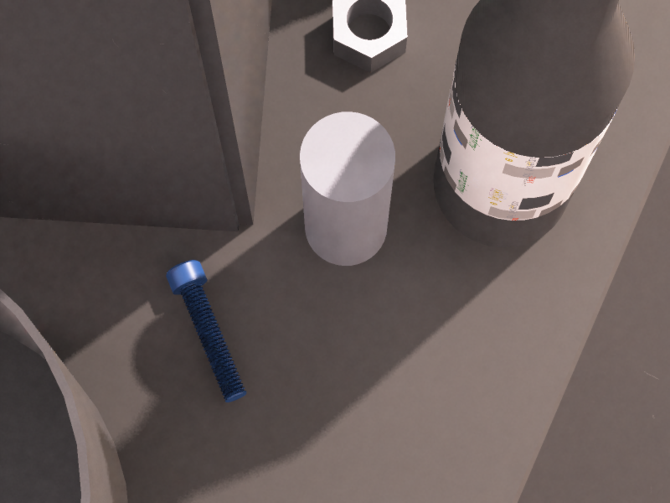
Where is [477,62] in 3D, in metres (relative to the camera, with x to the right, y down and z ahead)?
(0.048, -0.063, 0.474)

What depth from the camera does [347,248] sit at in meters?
0.583

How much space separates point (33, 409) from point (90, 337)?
38 mm

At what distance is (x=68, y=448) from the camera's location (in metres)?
0.583

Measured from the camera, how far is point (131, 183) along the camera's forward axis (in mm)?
557

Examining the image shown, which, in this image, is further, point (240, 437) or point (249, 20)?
point (240, 437)

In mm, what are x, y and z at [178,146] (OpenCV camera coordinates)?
(-56, -38, 512)

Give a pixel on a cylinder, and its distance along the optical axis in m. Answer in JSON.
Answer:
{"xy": [347, 187], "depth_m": 0.524}

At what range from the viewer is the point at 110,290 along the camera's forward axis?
60.6 cm

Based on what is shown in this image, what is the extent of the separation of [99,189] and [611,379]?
3.134 feet

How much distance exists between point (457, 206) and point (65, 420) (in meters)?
0.185

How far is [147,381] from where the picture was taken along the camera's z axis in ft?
1.952

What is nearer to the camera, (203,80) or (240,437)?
(203,80)

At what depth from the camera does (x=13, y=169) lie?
0.551 metres

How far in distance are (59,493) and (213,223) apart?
12.9 cm

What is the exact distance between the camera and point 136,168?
1.771 feet

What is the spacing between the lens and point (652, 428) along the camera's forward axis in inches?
55.89

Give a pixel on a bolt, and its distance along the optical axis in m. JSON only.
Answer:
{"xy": [206, 326], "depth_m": 0.589}

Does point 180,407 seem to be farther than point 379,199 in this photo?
Yes
